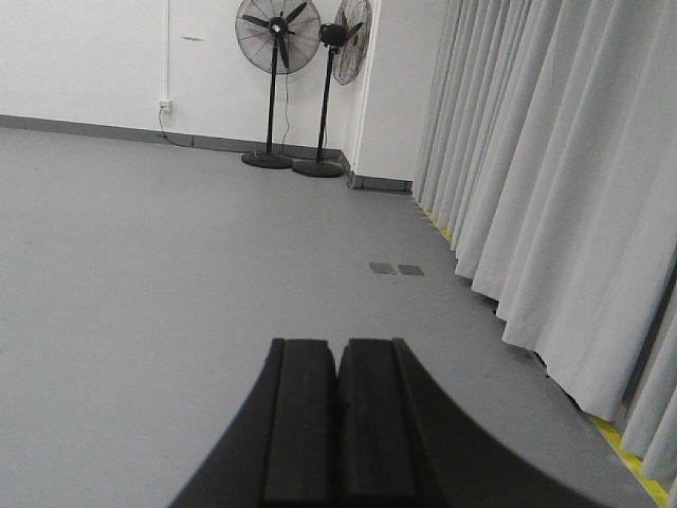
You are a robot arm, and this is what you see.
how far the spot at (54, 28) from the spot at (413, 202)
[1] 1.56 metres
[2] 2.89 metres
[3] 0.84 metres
2
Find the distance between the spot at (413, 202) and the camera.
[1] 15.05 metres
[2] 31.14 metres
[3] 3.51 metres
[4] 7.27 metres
3
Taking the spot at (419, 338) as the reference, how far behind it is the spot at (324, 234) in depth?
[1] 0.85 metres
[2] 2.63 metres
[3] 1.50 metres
1
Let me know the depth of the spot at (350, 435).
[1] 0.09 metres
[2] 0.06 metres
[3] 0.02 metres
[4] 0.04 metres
1
